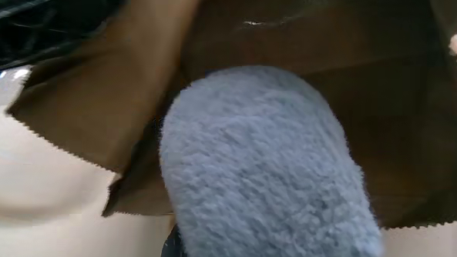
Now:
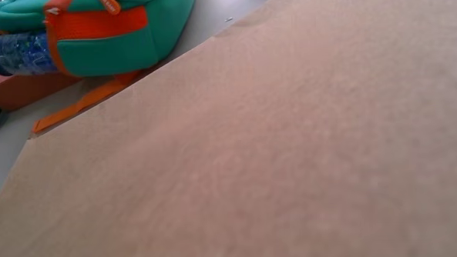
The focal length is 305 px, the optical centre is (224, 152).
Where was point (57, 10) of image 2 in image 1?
out of view
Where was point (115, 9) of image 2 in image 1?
out of view
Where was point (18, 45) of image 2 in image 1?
out of view
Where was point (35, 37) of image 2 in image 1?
out of view
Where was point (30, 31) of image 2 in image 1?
out of view
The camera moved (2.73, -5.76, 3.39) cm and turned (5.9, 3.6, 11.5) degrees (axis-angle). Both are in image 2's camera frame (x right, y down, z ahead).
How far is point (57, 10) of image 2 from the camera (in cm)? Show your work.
Match in image 1: out of view, so can't triangulate
Estimated depth ~ 31.1 cm
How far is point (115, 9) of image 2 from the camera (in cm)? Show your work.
Match in image 1: out of view, so can't triangulate
Estimated depth ~ 29.8 cm
